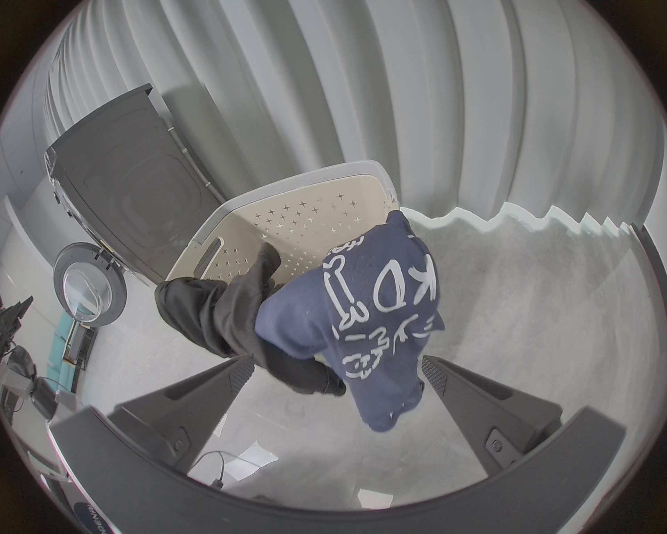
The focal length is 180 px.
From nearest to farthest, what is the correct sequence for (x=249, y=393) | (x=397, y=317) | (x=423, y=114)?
(x=397, y=317)
(x=423, y=114)
(x=249, y=393)

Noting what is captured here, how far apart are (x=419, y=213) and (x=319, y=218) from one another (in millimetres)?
444

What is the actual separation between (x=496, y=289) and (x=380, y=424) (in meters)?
0.46

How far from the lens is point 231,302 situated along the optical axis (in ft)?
0.57

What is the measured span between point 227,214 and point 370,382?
1.394 ft

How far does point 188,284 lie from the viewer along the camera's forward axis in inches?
7.72

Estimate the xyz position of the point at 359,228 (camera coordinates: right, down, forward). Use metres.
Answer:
(0.050, -0.077, 0.361)

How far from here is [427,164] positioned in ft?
1.54

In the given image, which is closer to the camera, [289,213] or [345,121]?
[289,213]

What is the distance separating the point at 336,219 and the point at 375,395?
30.6 cm

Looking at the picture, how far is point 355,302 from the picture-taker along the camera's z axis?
0.11 m

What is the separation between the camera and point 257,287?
16.2 centimetres

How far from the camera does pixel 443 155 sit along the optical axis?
16.91 inches

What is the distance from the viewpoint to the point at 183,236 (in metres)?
0.49

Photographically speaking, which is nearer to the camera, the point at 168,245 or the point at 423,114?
the point at 423,114

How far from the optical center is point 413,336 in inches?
5.64

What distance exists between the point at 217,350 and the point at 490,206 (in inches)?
31.38

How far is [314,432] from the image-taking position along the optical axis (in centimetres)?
32.4

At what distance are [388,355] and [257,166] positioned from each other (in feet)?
2.32

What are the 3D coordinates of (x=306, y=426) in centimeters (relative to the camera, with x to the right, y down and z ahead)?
(-6.6, 38.0, 33.6)

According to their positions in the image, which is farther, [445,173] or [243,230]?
[445,173]

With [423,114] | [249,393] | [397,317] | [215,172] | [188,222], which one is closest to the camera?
[397,317]

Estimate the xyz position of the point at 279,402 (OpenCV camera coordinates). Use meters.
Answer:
(-0.144, 0.355, 0.389)
